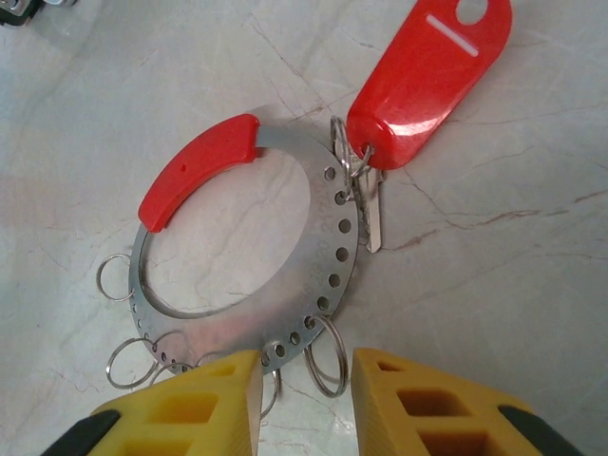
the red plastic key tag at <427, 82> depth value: 8.8 centimetres
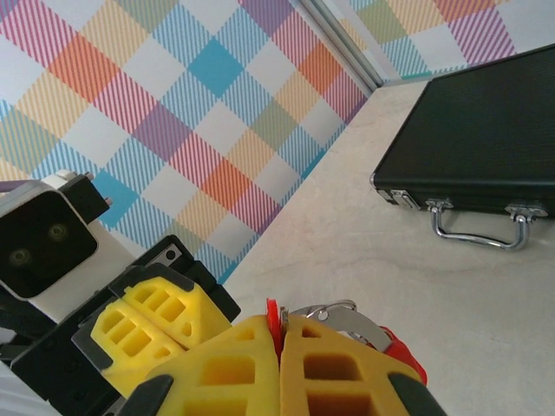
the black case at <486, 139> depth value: 36.7 centimetres
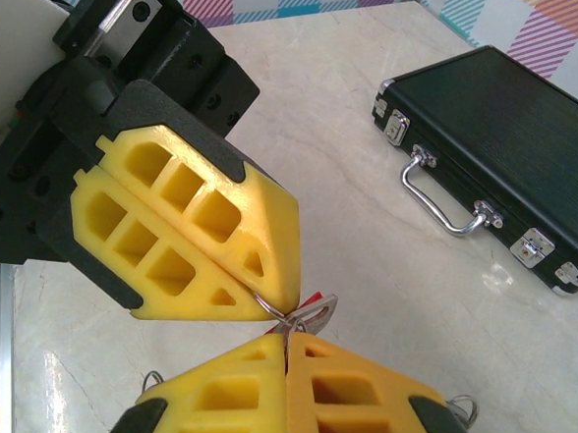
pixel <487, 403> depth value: 31.8 centimetres
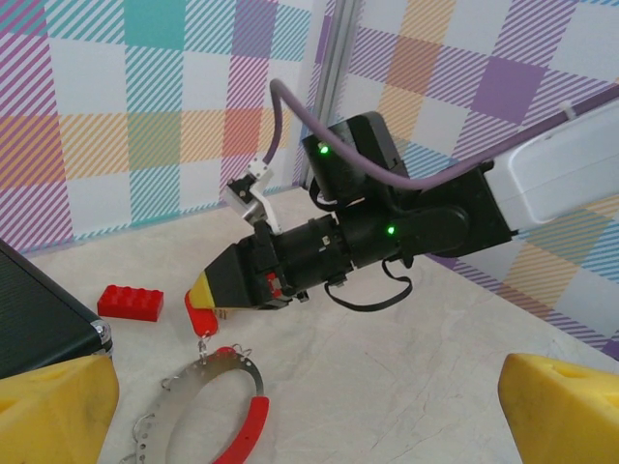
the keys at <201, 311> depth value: 35.5 centimetres
